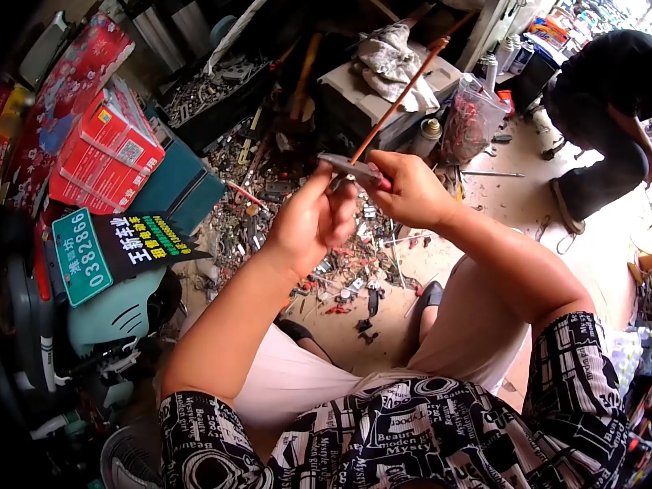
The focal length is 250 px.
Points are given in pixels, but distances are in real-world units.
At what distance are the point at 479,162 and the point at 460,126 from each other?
0.765 ft

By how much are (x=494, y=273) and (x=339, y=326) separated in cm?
50.1

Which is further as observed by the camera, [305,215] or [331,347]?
[331,347]

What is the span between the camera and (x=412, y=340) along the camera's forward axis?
0.658 meters

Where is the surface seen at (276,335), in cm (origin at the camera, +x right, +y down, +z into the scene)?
(-8.5, 15.2, 39.7)

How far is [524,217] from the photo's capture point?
69.0 cm

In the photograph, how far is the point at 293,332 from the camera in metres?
0.653

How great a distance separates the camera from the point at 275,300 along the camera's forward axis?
25.9 cm

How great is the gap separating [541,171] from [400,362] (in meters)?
0.891

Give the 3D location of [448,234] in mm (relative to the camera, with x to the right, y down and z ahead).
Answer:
(142, -11, 267)

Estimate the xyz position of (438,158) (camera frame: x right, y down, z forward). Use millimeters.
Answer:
(351, -271, 705)

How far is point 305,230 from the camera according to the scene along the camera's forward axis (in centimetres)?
24.0

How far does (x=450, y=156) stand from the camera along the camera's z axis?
0.667 metres

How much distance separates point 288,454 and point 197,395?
0.372 ft

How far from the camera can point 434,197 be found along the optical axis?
264 millimetres

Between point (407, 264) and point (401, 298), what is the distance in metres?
0.099

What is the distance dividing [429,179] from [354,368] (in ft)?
1.924

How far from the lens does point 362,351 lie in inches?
26.12

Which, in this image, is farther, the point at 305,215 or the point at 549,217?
the point at 549,217

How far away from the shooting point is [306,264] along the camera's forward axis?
0.266 metres
